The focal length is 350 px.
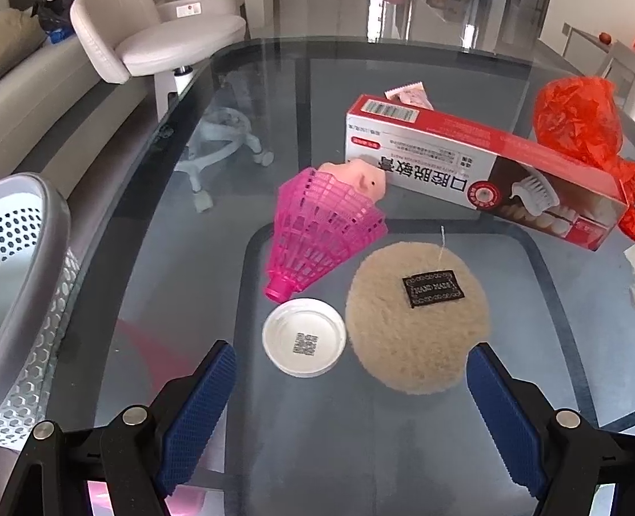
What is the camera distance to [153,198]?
26.0 centimetres

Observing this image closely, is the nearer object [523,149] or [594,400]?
[594,400]

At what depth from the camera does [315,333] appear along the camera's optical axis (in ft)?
0.57

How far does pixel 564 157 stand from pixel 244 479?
280 millimetres

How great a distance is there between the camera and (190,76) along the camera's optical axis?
29.17 inches

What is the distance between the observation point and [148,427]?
2.63 inches

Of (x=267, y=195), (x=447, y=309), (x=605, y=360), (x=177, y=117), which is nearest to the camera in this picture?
(x=447, y=309)

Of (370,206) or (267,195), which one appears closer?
(370,206)

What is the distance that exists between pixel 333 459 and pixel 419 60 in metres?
0.54

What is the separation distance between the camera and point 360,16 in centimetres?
241.8

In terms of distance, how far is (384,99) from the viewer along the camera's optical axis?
232mm

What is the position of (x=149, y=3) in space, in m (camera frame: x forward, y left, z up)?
(0.682, 0.478, 0.679)

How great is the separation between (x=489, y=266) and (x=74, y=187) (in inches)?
40.34

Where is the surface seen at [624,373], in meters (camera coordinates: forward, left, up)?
(0.155, -0.201, -0.079)

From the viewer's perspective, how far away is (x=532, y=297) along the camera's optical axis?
19.5 cm

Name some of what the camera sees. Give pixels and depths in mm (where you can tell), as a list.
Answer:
- pink shuttlecock (321, 231): 183 mm
- table (552, 59): 1750 mm
- small pink pig toy (355, 177)
- white lid (304, 337): 173 mm

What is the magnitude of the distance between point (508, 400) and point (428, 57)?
55.3cm

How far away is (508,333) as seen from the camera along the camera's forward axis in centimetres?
18.1
